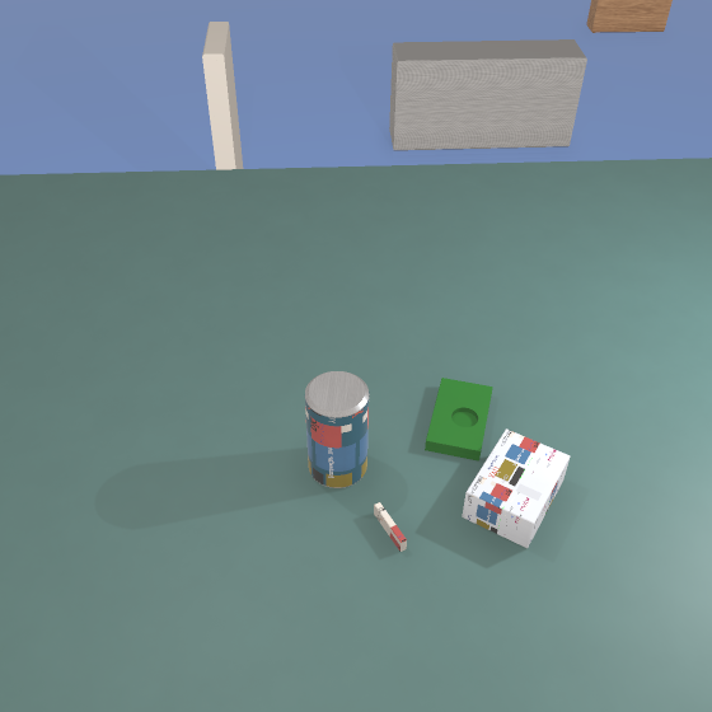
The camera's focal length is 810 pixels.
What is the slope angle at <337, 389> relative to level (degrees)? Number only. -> 0
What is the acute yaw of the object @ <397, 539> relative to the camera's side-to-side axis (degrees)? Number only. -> 61
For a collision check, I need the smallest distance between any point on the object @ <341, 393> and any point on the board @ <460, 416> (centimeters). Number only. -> 6.9
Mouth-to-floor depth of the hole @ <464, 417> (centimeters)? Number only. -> 0.7
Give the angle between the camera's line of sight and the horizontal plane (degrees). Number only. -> 43
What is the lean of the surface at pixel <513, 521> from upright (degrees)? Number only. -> 1
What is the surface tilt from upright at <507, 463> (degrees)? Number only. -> 90
